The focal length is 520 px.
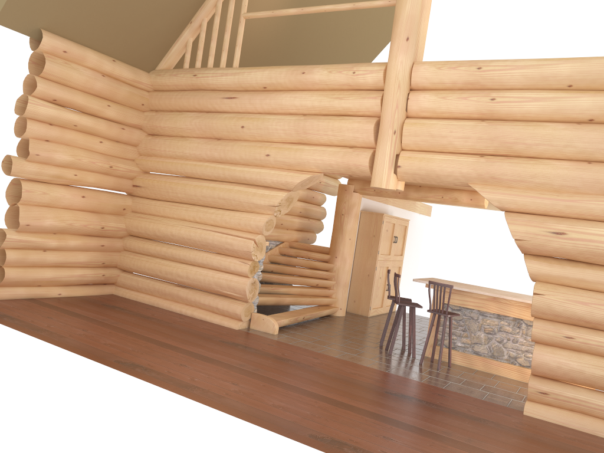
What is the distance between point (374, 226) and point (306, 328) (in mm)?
3458

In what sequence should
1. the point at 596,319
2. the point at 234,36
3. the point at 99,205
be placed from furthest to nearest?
the point at 234,36 > the point at 99,205 > the point at 596,319

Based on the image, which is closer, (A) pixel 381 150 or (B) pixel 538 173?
(B) pixel 538 173

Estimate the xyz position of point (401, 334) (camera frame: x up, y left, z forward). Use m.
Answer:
(-2.16, -1.99, 10.45)

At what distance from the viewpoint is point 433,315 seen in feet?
27.0

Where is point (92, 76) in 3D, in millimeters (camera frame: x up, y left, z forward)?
(2618, 3657, 9123)

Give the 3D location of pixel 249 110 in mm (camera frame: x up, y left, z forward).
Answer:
(2026, 918, 9099)

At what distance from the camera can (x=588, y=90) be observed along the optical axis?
21.5 feet

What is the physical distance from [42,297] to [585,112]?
873 centimetres

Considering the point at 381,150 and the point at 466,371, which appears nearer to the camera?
the point at 381,150

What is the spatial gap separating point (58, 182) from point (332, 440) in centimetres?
677

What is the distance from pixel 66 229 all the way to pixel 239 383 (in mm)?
4964

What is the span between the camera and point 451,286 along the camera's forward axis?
796 centimetres

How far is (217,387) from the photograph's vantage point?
574cm

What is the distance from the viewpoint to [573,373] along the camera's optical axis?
20.5 feet

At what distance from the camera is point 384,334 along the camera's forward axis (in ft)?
30.0

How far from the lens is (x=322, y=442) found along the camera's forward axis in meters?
4.70

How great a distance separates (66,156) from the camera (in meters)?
8.93

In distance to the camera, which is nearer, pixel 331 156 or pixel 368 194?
pixel 331 156

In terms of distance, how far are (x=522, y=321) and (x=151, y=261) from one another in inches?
258

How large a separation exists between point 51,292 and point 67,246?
2.71 feet

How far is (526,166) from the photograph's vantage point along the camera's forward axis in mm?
6682

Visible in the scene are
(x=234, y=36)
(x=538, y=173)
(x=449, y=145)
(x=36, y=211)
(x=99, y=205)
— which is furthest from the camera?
(x=234, y=36)
